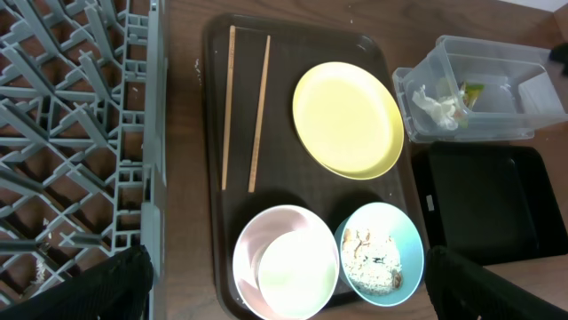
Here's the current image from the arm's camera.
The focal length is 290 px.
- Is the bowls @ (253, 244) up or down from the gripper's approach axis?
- down
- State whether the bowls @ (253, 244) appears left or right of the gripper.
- left
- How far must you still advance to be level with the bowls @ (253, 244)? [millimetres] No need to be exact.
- 172 mm
